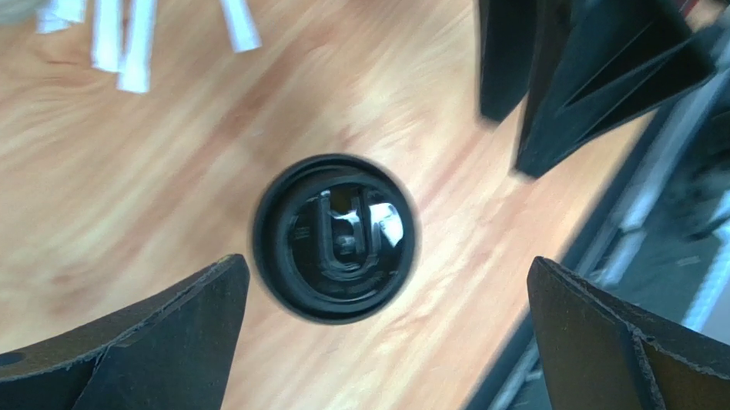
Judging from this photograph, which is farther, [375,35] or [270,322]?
[375,35]

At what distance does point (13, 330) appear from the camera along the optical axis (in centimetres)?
29.6

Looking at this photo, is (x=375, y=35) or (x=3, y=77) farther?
(x=375, y=35)

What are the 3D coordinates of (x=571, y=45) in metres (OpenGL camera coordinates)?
(0.065, 0.050, -0.153)

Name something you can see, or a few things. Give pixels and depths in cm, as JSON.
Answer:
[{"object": "lid", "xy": [336, 238], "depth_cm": 24.5}]

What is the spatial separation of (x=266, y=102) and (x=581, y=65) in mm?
226

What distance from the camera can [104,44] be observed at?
31.0cm

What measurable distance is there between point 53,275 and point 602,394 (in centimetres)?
31.0

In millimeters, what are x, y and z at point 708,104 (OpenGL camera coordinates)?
(333, 98, -466)

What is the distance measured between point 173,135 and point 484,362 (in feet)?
0.934

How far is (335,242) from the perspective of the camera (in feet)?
0.804

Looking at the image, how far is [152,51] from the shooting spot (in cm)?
32.0

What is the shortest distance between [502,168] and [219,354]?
0.317m

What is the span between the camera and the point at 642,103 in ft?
0.591

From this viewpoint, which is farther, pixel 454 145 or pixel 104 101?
pixel 454 145

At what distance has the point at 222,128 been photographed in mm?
333

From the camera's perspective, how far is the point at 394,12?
1.220 feet

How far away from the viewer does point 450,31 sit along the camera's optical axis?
386mm
